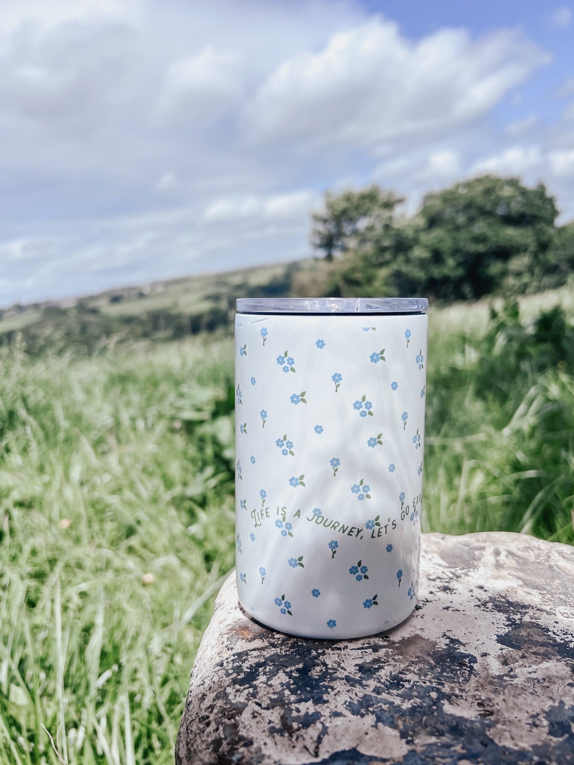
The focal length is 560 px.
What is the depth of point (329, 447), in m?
0.21
